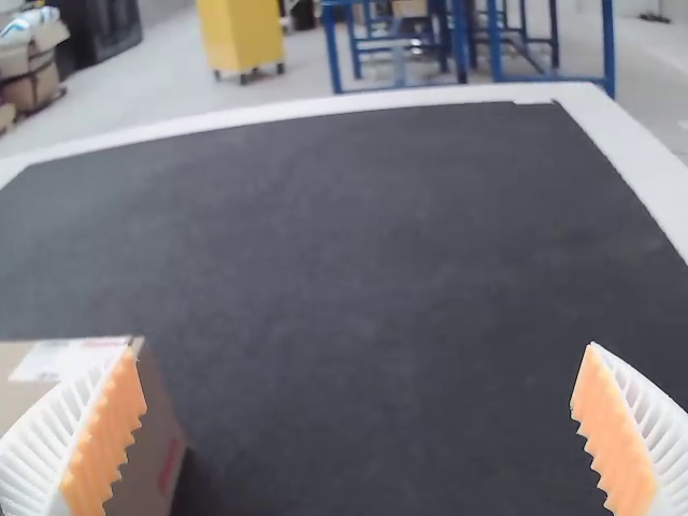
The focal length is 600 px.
Any idea how far the surface at (73, 229) is from the surface at (474, 473)?
Approximately 0.593 meters.
If I'm looking through this camera, how far away is the surface at (189, 281)?
Looks like 0.533 meters.
Tell me the distance from the viewpoint to the surface at (575, 461).
Somewhere near 0.301 meters.
Between the surface at (575, 461) and the surface at (320, 34), how far is it?
Best guess: 5.479 meters.
How far away does the surface at (73, 229) sit from the point where this was shot?
Roughly 0.685 meters from the viewpoint.
